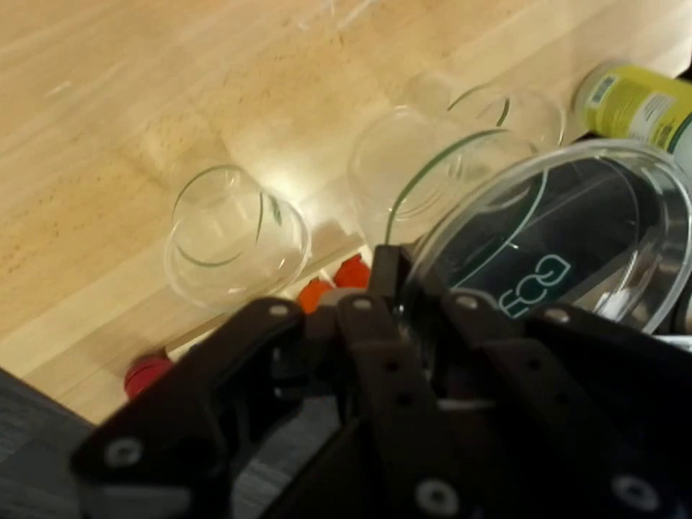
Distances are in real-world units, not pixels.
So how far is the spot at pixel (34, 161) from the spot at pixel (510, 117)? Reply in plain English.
approx 385 mm
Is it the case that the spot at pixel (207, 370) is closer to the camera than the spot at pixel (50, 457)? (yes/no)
yes
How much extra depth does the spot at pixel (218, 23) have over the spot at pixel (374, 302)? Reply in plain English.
The spot at pixel (218, 23) sits 213 mm further back.
